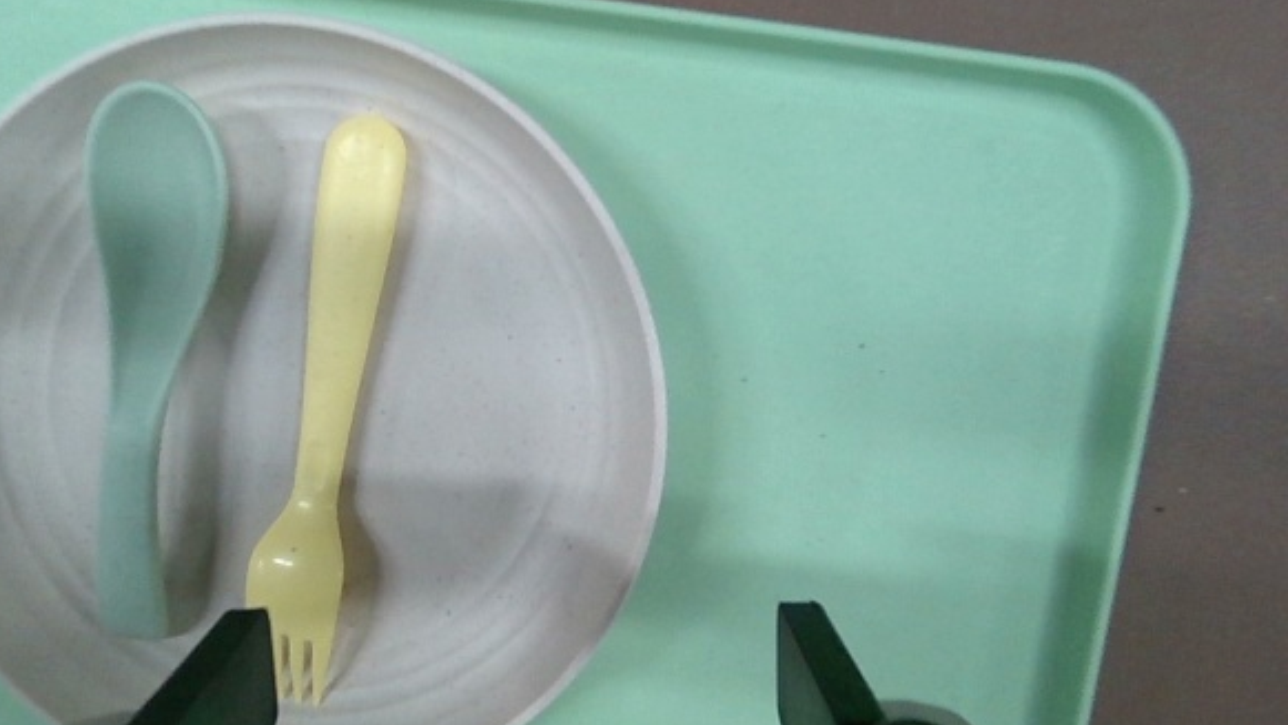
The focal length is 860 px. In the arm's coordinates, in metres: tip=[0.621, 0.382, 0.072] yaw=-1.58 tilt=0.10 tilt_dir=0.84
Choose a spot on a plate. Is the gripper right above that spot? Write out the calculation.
Plate: at (502, 484)
Going straight down, the gripper lands at: (561, 521)
Gap right in the image ≈ -0.016 m
Gap up in the image ≈ 0.010 m
Image right, in the arm's axes = (cos(yaw), sin(yaw)) = (cos(-1.58), sin(-1.58)) = (-0.009, -1.000)
Image up, in the arm's axes = (-sin(yaw), cos(yaw)) = (1.000, -0.009)
Move = gap right * image right + gap up * image up = -0.016 * (-0.009, -1.000) + 0.010 * (1.000, -0.009) = (0.010, 0.016) m
Goal = tip + move = (0.621, 0.382) + (0.010, 0.016) = (0.631, 0.398) m
Length of the move = sqrt(0.010^2 + 0.016^2) = 0.019 m
Lined up (within 0.02 m)? 0.019 < 0.02, so yes
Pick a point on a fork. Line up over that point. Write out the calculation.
Fork: at (295, 568)
Going straight down, the gripper lands at: (561, 521)
Gap right in the image ≈ -0.069 m
Gap up in the image ≈ -0.010 m
Image right, in the arm's axes = (cos(yaw), sin(yaw)) = (cos(-1.58), sin(-1.58)) = (-0.009, -1.000)
Image up, in the arm's axes = (-sin(yaw), cos(yaw)) = (1.000, -0.009)
Move = gap right * image right + gap up * image up = -0.069 * (-0.009, -1.000) + (-0.010) * (1.000, -0.009) = (-0.009, 0.069) m
Goal = tip + move = (0.621, 0.382) + (-0.009, 0.069) = (0.612, 0.451) m
Length of the move = sqrt((-0.009)^2 + 0.069^2) = 0.070 m
Lined up already (within 0.02 m)? 0.070 >= 0.02, so no
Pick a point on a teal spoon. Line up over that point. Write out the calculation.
Teal spoon: at (158, 185)
Going straight down, the gripper lands at: (561, 521)
Gap right in the image ≈ -0.097 m
Gap up in the image ≈ 0.090 m
Image right, in the arm's axes = (cos(yaw), sin(yaw)) = (cos(-1.58), sin(-1.58)) = (-0.009, -1.000)
Image up, in the arm's axes = (-sin(yaw), cos(yaw)) = (1.000, -0.009)
Move = gap right * image right + gap up * image up = -0.097 * (-0.009, -1.000) + 0.090 * (1.000, -0.009) = (0.091, 0.096) m
Goal = tip + move = (0.621, 0.382) + (0.091, 0.096) = (0.712, 0.478) m
Length of the move = sqrt(0.091^2 + 0.096^2) = 0.132 m
Lined up already (within 0.02 m)? 0.132 >= 0.02, so no
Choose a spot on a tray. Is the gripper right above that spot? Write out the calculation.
Tray: at (905, 251)
Going straight down, the gripper lands at: (561, 521)
Gap right in the image ≈ 0.091 m
Gap up in the image ≈ 0.071 m
Image right, in the arm's axes = (cos(yaw), sin(yaw)) = (cos(-1.58), sin(-1.58)) = (-0.009, -1.000)
Image up, in the arm's axes = (-sin(yaw), cos(yaw)) = (1.000, -0.009)
Move = gap right * image right + gap up * image up = 0.091 * (-0.009, -1.000) + 0.071 * (1.000, -0.009) = (0.070, -0.092) m
Goal = tip + move = (0.621, 0.382) + (0.070, -0.092) = (0.691, 0.290) m
Length of the move = sqrt(0.070^2 + (-0.092)^2) = 0.116 m
Lined up (within 0.02 m)? 0.116 >= 0.02, so no
